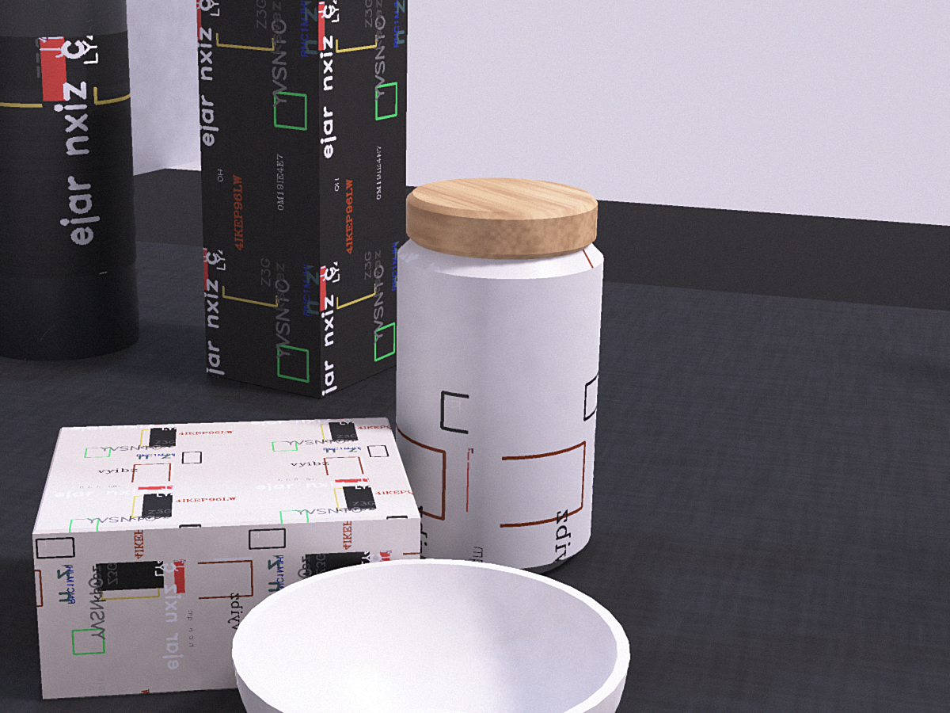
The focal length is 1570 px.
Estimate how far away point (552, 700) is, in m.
0.418
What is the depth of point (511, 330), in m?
0.489
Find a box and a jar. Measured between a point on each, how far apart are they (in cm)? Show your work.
Box: at (199, 540), depth ≈ 43.0 cm
Jar: at (499, 368), depth ≈ 49.3 cm
Offset across the image ≈ 9.5 cm
Depth offset = 49.3 - 43.0 = 6.3 cm
Straight-line distance = √(offset across the image² + depth offset²) = √(9.5² + 6.3²) = 11.4 cm
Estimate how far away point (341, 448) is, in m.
0.488
